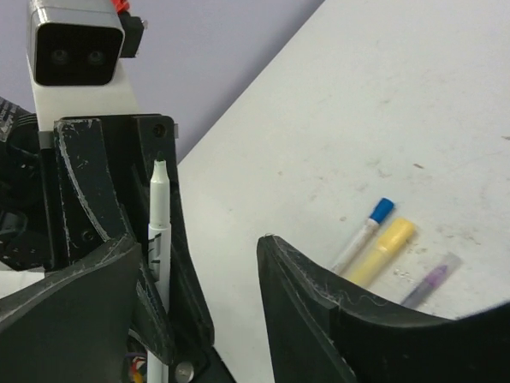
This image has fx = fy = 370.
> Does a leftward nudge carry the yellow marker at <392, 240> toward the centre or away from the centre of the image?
Toward the centre.
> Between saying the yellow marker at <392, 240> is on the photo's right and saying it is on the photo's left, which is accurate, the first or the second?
The first.
